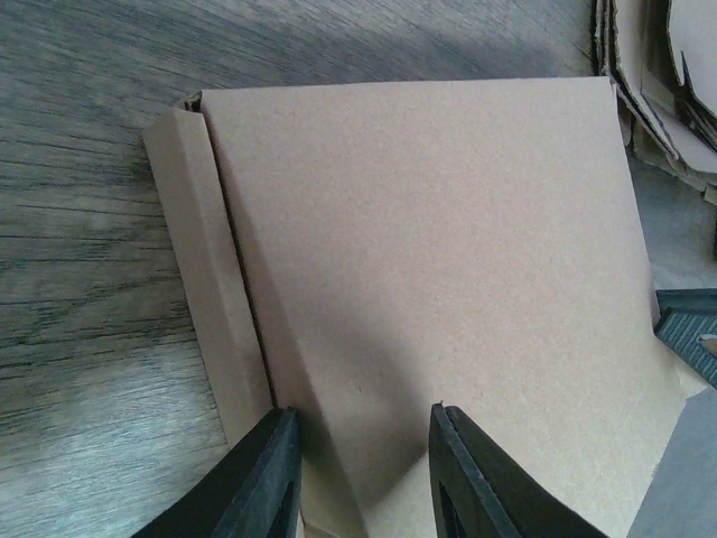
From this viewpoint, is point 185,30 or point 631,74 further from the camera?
point 631,74

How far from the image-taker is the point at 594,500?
0.137 m

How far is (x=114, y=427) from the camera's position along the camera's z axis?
108mm

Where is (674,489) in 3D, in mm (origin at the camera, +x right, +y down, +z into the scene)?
(299, 207, 416)

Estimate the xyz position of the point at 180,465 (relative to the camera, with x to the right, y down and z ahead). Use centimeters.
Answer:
(-5.0, 5.2, 11.9)

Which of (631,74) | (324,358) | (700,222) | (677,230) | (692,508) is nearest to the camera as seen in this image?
(324,358)

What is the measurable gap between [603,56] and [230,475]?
283mm

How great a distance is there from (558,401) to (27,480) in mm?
140

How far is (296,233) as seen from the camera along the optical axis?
0.297ft

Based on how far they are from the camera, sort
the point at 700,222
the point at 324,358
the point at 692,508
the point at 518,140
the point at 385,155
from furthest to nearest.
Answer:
the point at 692,508 > the point at 700,222 > the point at 518,140 > the point at 385,155 > the point at 324,358

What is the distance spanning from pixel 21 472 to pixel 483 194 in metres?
0.134

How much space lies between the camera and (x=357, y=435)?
0.290ft

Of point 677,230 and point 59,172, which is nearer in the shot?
point 59,172

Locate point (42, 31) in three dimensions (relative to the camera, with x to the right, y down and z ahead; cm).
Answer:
(-6.9, -5.2, 9.3)

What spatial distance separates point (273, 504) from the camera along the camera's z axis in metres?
0.073

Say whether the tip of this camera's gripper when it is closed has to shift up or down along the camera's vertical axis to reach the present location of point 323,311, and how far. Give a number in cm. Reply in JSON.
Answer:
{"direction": "up", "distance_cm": 2.7}

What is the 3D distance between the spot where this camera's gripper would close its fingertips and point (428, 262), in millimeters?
43

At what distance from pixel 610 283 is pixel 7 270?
19.0 cm

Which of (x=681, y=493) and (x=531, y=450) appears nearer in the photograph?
(x=531, y=450)

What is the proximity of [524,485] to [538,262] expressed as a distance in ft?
0.309

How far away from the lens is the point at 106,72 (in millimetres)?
101

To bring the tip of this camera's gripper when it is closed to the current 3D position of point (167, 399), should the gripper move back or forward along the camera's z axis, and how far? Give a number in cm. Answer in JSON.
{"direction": "forward", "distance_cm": 2.0}

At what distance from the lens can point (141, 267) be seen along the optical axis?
0.109 meters

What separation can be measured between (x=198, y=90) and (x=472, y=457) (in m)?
0.108

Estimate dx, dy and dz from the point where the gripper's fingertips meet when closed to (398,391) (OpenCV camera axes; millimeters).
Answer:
(7, -9, 1)

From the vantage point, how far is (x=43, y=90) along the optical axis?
94 millimetres

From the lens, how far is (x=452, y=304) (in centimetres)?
11.2
